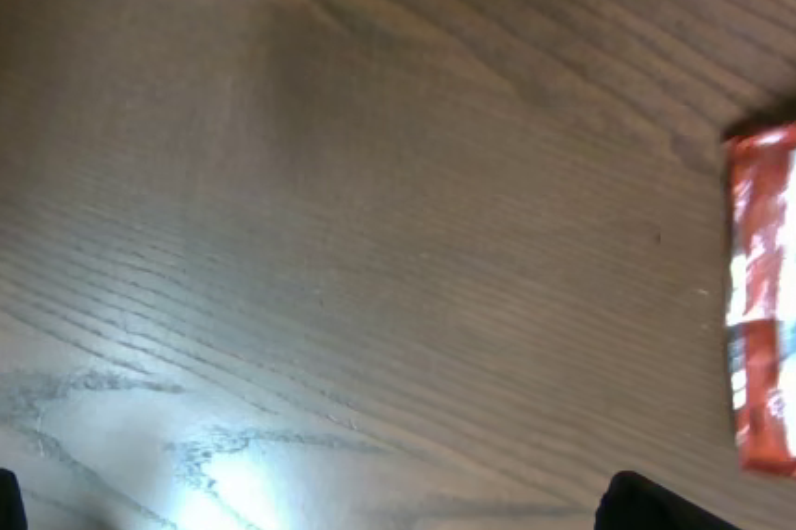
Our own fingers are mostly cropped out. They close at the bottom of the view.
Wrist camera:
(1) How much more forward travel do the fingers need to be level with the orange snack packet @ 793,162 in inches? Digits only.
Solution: 8.0
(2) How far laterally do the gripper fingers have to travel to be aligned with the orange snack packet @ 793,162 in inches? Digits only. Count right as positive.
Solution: 8.8
